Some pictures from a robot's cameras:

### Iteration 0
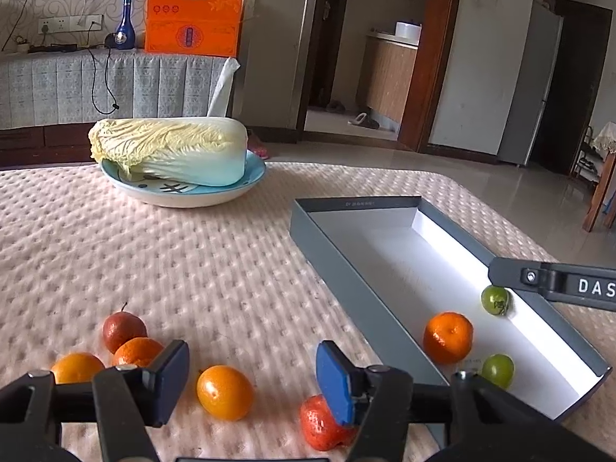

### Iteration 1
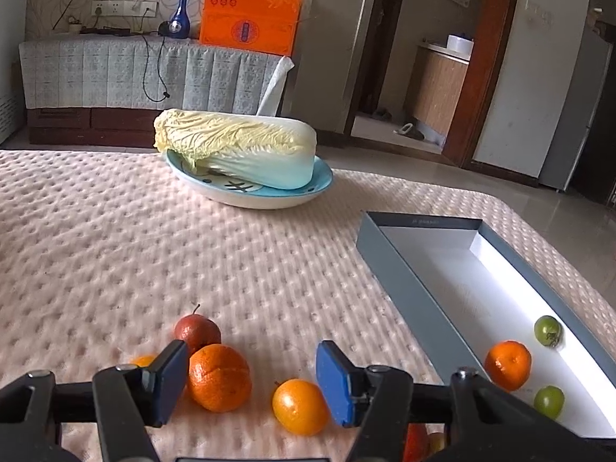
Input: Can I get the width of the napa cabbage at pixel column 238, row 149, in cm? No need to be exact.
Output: ~7cm
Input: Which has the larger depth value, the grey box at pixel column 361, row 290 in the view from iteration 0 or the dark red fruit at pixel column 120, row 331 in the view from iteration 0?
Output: The grey box
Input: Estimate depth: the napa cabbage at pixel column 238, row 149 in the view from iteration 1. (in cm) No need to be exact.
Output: ~43cm
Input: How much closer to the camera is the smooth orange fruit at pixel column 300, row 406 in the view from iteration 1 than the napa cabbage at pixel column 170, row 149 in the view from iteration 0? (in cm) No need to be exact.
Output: 23cm
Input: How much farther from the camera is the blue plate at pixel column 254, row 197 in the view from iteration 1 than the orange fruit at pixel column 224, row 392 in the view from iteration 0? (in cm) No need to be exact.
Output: 19cm
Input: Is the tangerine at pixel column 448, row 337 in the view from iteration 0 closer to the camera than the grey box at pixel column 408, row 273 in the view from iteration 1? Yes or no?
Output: Yes
